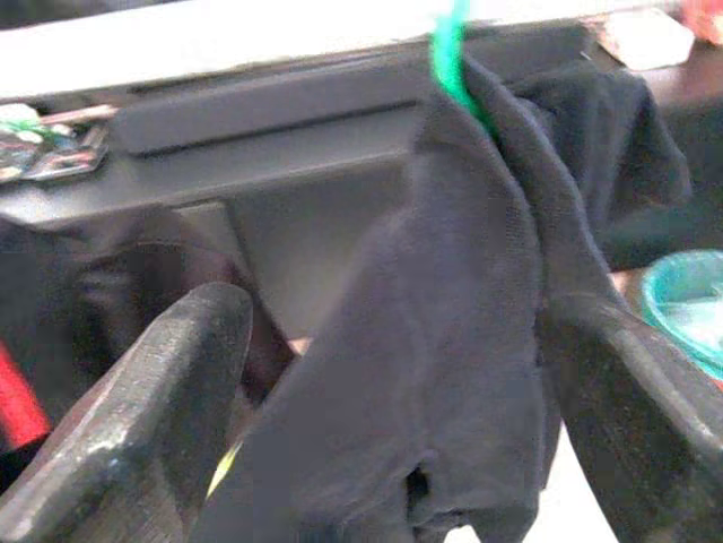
The camera is separated from pixel 493,110 by 11 cm.
Relative to the camera, pixel 190,346 sits at a depth of 7 cm.
The distance separating pixel 658,397 and pixel 190,346 is roughly 7 cm.
The range from the camera to pixel 560,390 is 9 cm.
Pixel 646,479 has a depth from the camera of 7 cm.
The distance between the lens and pixel 620,451 is 7 cm.
From where the picture was taken, pixel 609,474 is about 8 cm away.
The straight-line distance between pixel 609,474 and pixel 493,110 is 8 cm.
